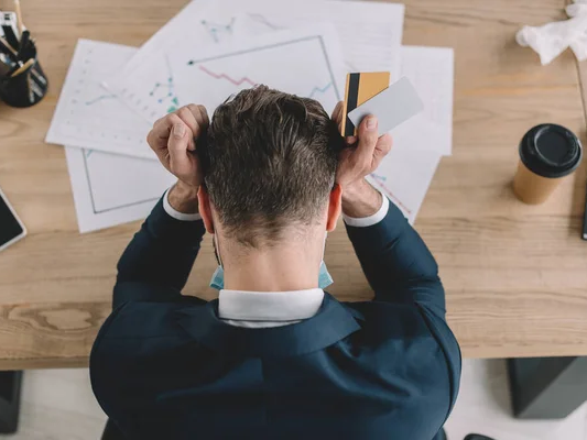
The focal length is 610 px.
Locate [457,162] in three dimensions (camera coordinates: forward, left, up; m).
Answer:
(1.02, -0.27, 0.10)

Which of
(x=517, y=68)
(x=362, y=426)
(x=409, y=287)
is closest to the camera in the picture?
(x=362, y=426)

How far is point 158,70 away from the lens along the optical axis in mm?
1076

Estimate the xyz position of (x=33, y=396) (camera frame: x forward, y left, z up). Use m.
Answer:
(1.54, 0.66, -0.45)

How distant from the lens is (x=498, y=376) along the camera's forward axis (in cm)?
157

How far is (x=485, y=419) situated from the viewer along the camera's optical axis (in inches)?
60.6

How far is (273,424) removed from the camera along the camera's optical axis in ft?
2.18

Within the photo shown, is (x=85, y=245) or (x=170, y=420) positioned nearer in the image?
(x=170, y=420)

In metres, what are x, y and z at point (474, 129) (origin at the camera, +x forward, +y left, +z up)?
(1.05, -0.31, 0.15)

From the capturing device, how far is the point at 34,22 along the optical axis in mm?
1099

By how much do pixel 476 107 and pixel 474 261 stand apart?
281 mm

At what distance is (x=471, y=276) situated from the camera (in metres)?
0.95

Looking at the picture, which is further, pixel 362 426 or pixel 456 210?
pixel 456 210

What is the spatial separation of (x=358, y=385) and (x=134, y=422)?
0.89 feet

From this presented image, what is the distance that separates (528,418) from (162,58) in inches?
47.9

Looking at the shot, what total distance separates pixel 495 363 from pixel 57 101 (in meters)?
1.20

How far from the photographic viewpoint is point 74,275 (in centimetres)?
94

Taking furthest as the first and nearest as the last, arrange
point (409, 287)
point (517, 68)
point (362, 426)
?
point (517, 68)
point (409, 287)
point (362, 426)

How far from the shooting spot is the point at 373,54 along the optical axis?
110cm

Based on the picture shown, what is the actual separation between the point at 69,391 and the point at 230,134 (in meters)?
1.11

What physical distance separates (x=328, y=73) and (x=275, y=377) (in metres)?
0.60

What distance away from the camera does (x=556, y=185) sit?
3.14 feet
